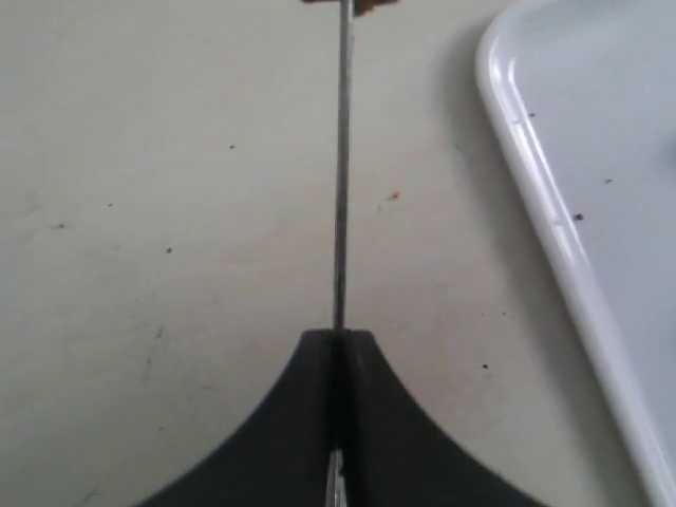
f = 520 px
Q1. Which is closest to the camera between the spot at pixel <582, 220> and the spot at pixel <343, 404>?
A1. The spot at pixel <343, 404> is closest.

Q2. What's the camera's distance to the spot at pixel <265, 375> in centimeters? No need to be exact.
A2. I'd say 22cm.

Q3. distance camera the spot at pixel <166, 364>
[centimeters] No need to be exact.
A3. Looks like 22cm.

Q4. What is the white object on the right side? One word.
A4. Tray

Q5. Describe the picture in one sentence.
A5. A dark gripper with a thin metal rod running up the middle of the view is above a pale, speckled surface, with part of a white tray on the right.

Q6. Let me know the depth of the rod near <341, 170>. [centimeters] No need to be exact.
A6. It's 22cm away.

